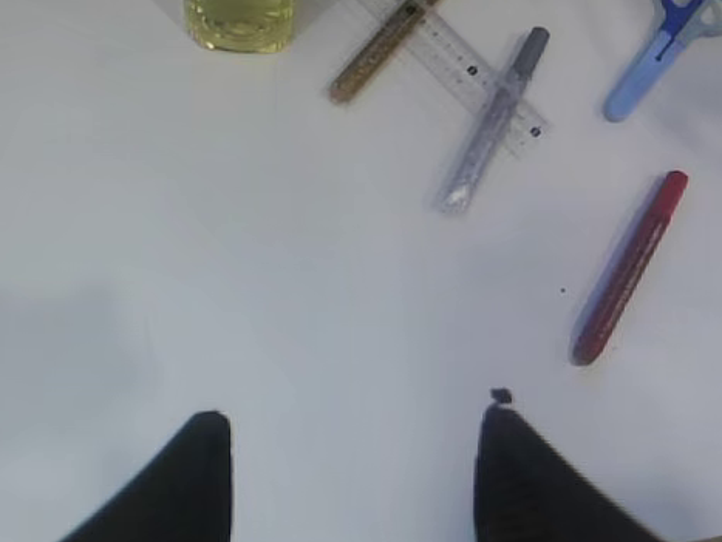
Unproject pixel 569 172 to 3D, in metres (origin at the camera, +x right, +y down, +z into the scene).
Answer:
(0.120, -0.057, 0.441)

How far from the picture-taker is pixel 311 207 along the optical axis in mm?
410

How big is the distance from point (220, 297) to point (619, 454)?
0.223m

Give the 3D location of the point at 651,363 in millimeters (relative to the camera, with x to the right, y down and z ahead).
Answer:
(157, 50, 419)

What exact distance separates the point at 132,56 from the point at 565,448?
31.4 cm

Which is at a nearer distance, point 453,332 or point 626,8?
point 453,332

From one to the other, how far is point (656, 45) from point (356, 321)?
253 millimetres

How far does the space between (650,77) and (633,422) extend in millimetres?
204

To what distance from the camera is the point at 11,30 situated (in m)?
0.410

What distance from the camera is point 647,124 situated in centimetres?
45.7

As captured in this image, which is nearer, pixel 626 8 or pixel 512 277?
pixel 512 277

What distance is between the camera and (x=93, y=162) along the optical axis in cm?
39.8

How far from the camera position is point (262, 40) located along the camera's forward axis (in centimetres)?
41.7

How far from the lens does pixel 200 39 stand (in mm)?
420

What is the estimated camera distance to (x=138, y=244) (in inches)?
15.39

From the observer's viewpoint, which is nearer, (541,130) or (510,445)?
(510,445)

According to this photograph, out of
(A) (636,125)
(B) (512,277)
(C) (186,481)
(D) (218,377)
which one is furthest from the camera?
(A) (636,125)

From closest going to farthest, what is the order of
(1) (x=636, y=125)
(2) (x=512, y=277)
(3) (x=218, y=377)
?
(3) (x=218, y=377) → (2) (x=512, y=277) → (1) (x=636, y=125)

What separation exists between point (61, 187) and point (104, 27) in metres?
0.097

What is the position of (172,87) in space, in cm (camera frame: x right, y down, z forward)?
(-10.4, -10.1, 41.6)

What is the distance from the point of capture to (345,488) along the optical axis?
376 millimetres

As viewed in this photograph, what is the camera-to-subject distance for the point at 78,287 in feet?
1.248

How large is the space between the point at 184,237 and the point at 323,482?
0.473ft
